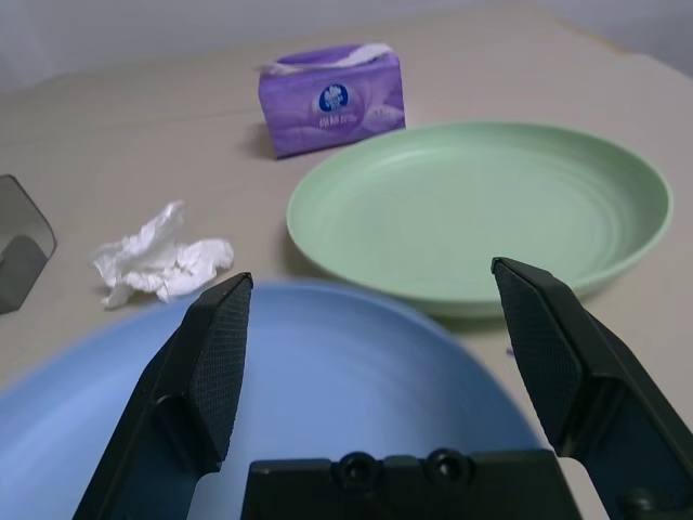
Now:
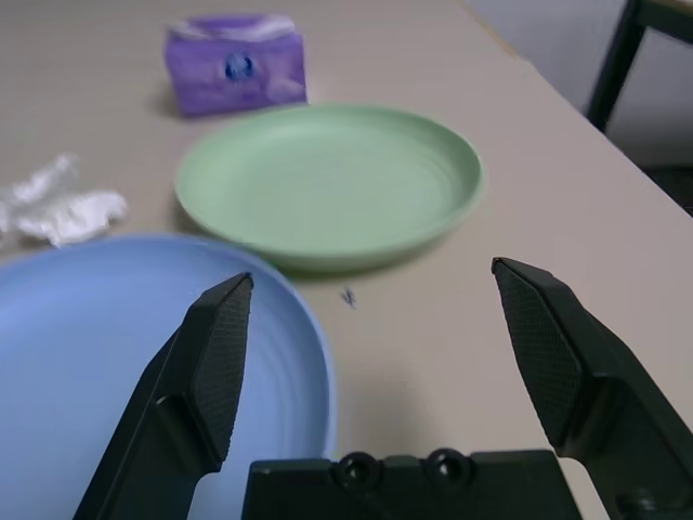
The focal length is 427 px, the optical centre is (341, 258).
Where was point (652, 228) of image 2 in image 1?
out of view
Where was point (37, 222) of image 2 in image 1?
[145, 275]
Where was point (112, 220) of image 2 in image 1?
[218, 268]
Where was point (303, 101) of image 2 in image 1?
[402, 128]
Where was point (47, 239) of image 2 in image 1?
[154, 293]
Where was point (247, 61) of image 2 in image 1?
[341, 89]
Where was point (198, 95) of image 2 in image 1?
[293, 132]
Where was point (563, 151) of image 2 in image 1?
out of view
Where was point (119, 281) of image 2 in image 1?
hidden
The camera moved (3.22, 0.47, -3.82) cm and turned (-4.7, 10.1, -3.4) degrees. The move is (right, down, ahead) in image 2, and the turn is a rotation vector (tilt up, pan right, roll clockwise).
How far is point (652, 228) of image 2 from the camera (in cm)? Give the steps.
In image 1: out of view, so can't triangulate
Depth by eye: about 27.9 cm
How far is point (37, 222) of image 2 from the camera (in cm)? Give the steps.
In image 1: (145, 275)
Lens distortion: small
With the camera's turn undone = (145, 275) rotated by (4.7, -10.1, 3.4) degrees = (45, 225)
Parallax in x = 45 - 37 = 8 px, too small to triangulate
Depth by eye: about 25.0 cm
